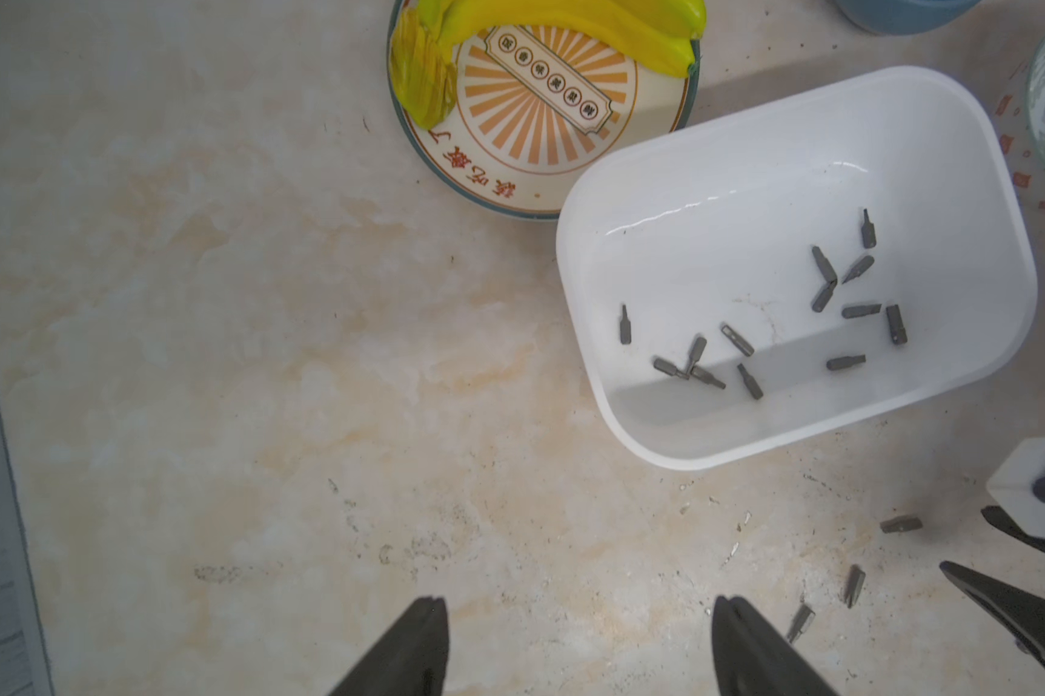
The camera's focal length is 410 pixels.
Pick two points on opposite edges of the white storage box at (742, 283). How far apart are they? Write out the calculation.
Real size ≈ 23.4 cm
Edges: (576, 335), (1017, 198)
Size in the image = √((1017 − 576)² + (335 − 198)²) = 462 px
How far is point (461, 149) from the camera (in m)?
0.269
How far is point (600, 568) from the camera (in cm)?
26.9
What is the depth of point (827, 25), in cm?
28.1
